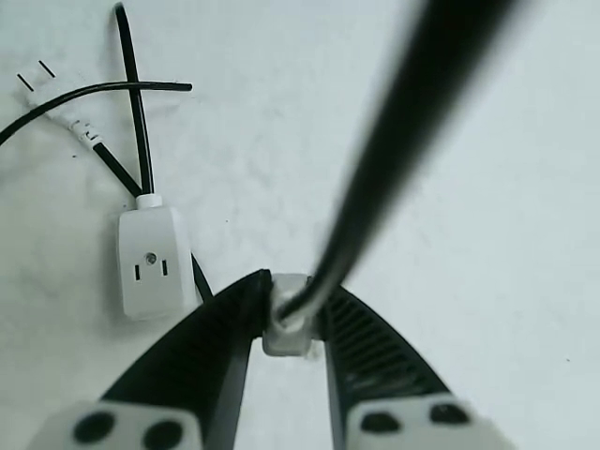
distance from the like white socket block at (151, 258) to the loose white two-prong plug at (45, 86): 0.114 meters
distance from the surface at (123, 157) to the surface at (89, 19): 0.088 meters
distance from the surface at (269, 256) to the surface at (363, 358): 0.126 meters
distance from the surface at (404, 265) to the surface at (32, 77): 0.221 meters
